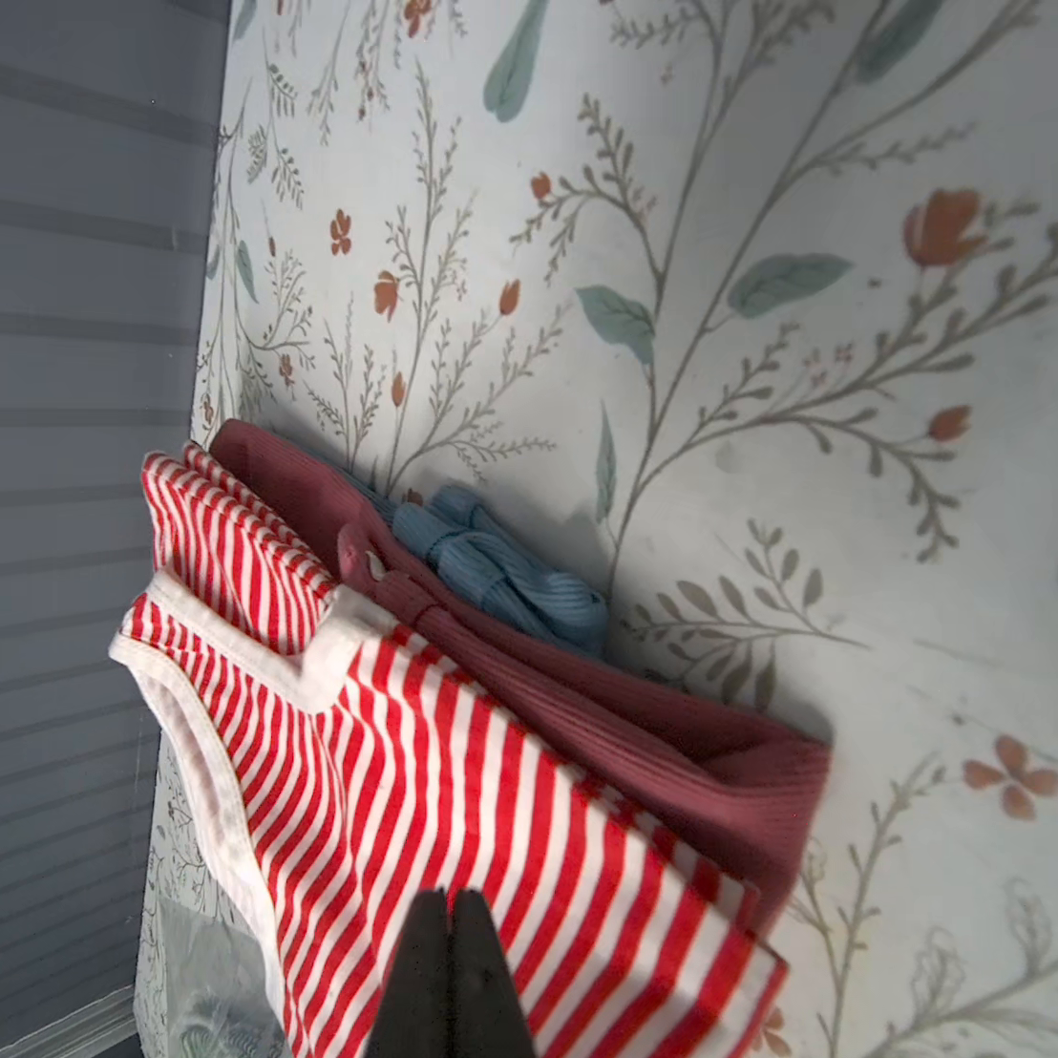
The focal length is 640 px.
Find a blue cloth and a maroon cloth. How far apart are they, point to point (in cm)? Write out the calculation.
Blue cloth: pixel (424, 527), depth ≈ 19.6 cm
Maroon cloth: pixel (724, 773), depth ≈ 13.3 cm
Offset across the image ≈ 8.3 cm
Depth offset = 19.6 − 13.3 = 6.3 cm
Straight-line distance = √(offset across the image² + depth offset²) = √(8.3² + 6.3²) = 10.4 cm
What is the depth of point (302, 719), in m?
0.218
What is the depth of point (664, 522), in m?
0.156
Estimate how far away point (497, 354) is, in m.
0.192
